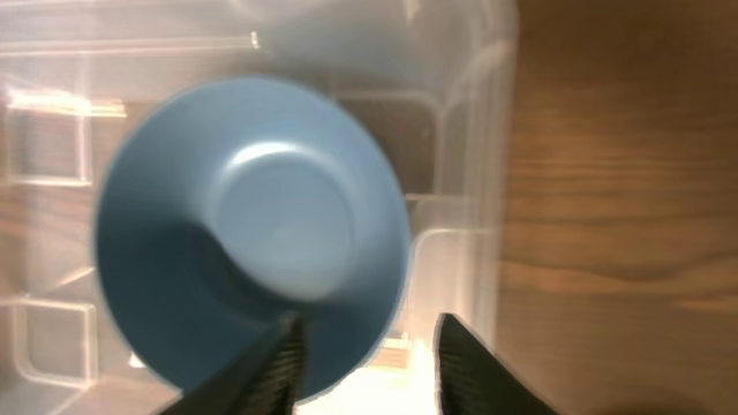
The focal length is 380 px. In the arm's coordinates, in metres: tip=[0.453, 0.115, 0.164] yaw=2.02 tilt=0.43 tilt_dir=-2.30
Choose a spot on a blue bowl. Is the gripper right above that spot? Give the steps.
Blue bowl: at (251, 235)
Going straight down, the gripper lands at: (401, 263)
Offset right in the image ≈ -0.115 m
Offset up in the image ≈ 0.007 m
Image right, in the arm's axes = (cos(yaw), sin(yaw)) = (cos(2.02), sin(2.02)) = (-0.434, 0.901)
Image up, in the arm's axes = (-sin(yaw), cos(yaw)) = (-0.901, -0.434)
Move = offset right × image right + offset up × image up = -0.115 × (-0.434, 0.901) + 0.007 × (-0.901, -0.434) = (0.044, -0.107) m
New position = tip + move = (0.453, 0.115) + (0.044, -0.107) = (0.497, 0.008) m
Length of the move = √(0.044² + (-0.107)²) = 0.116 m
Lined up (within 0.02 m)? 0.116 ≥ 0.02, so no
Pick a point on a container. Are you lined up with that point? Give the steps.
Container: at (408, 59)
Going straight down, the gripper lands at: (401, 263)
Offset right in the image ≈ -0.001 m
Offset up in the image ≈ 0.130 m
Image right, in the arm's axes = (cos(yaw), sin(yaw)) = (cos(2.02), sin(2.02)) = (-0.434, 0.901)
Image up, in the arm's axes = (-sin(yaw), cos(yaw)) = (-0.901, -0.434)
Move = offset right × image right + offset up × image up = -0.001 × (-0.434, 0.901) + 0.130 × (-0.901, -0.434) = (-0.117, -0.057) m
New position = tip + move = (0.453, 0.115) + (-0.117, -0.057) = (0.336, 0.058) m
Length of the move = √((-0.117)² + (-0.057)²) = 0.130 m
Lined up (within 0.02 m)? 0.130 ≥ 0.02, so no
